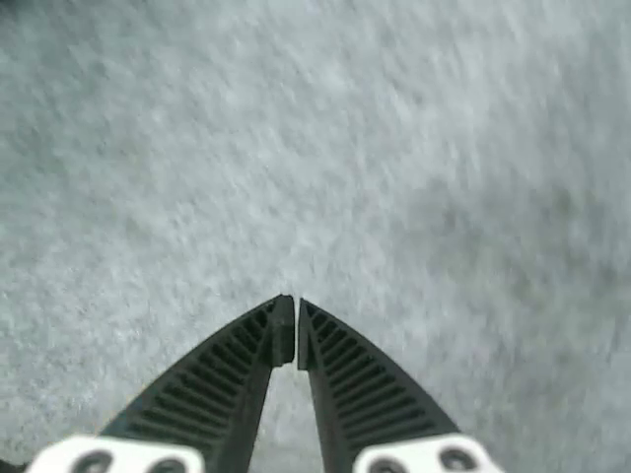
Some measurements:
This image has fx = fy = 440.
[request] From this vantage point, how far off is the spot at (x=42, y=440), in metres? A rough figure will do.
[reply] Approximately 0.23 metres
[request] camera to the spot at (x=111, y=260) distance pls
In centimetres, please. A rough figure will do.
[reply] Approximately 22 centimetres
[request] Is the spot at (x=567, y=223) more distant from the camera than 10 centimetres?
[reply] Yes
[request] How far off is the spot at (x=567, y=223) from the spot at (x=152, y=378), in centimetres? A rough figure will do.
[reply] Approximately 23 centimetres
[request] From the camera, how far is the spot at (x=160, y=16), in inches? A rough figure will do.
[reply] Approximately 8 inches
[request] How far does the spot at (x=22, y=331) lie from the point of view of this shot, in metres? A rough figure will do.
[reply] Approximately 0.23 metres
